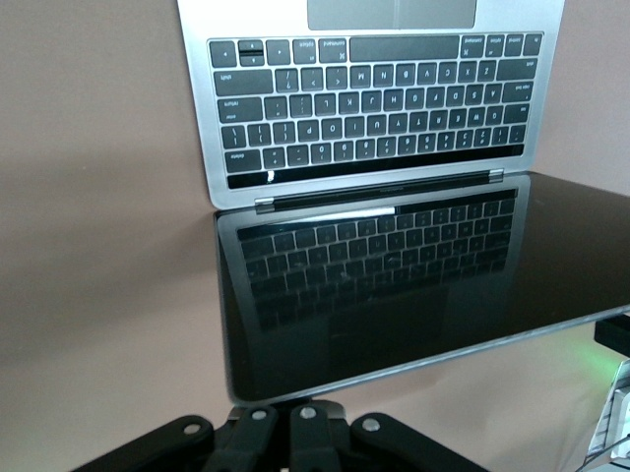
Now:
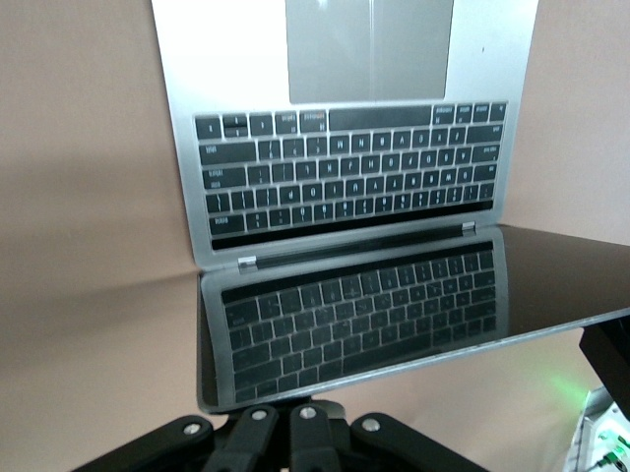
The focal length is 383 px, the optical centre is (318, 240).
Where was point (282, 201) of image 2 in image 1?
[300, 136]
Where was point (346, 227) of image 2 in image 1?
[368, 169]
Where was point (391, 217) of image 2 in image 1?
[414, 159]
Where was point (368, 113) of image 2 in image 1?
[391, 42]
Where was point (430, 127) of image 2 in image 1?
[458, 59]
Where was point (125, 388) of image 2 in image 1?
[142, 332]
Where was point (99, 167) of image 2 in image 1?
[112, 95]
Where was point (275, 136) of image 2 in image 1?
[292, 64]
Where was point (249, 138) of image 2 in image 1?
[266, 65]
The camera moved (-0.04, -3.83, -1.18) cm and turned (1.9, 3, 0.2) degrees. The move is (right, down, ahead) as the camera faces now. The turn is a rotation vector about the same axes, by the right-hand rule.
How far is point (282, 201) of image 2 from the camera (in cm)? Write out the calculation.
Match in image 1: (300, 136)
Lens distortion: small
With the camera's turn undone = (300, 136) rotated by (-1.9, -3, -0.2) degrees = (280, 149)
Shift in y = 149 - 201 = -52 px
Pixels from centre = 149 - 240 = -91 px
Depth = (focal length * move down - pixels from centre * move ahead) / shift = (383 * (-3.83) - (-91) * (-1.18)) / (-52) = (-1466.89 - 107.38) / (-52) = -1574.27 / (-52) = 30.3 cm
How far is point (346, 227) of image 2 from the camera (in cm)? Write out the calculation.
Match in image 1: (368, 169)
Lens distortion: small
With the camera's turn undone = (368, 169) rotated by (-1.9, -3, -0.2) degrees = (347, 182)
Shift in y = 182 - 227 = -45 px
Pixels from centre = 182 - 240 = -58 px
Depth = (focal length * move down - pixels from centre * move ahead) / shift = (383 * (-3.83) - (-58) * (-1.18)) / (-45) = (-1466.89 - 68.44) / (-45) = -1535.33 / (-45) = 34.1 cm
